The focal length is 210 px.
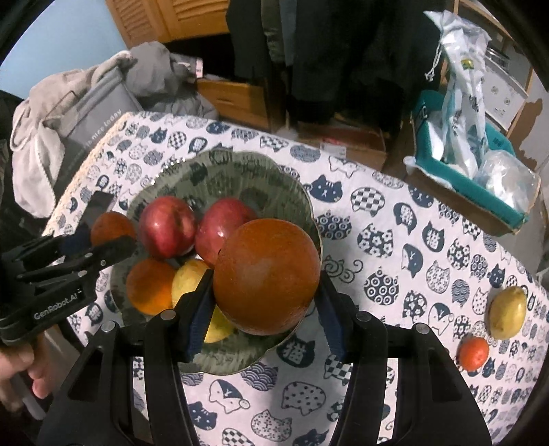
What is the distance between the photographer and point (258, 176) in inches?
10.53

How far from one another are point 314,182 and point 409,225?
0.414ft

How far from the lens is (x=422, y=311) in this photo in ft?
0.562

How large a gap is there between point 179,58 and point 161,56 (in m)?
0.162

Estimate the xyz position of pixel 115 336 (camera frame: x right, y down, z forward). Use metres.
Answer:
(-0.054, 0.041, 0.054)

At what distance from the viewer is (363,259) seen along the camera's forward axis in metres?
0.194

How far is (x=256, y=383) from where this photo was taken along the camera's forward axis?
0.542ft

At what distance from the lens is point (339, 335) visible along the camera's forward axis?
0.218 ft

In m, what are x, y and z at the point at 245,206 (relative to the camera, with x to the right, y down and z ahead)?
(-0.019, -0.015, 0.199)

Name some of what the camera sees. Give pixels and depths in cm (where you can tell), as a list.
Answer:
- small orange fruit (473, 354)
- grey-green patterned plate (240, 172): 27.3 cm
- larger orange (267, 274): 8.5 cm
- yellow lemon (189, 277): 17.3 cm

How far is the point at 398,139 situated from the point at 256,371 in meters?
0.574

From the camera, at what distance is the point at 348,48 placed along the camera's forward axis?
29.3 cm

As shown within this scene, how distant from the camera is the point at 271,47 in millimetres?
363

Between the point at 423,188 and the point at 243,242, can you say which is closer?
the point at 243,242

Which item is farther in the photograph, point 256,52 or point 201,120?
point 256,52

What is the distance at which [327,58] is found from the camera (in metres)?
0.304

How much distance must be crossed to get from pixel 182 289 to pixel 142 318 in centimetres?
10.1

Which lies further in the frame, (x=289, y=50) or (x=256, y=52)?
(x=256, y=52)
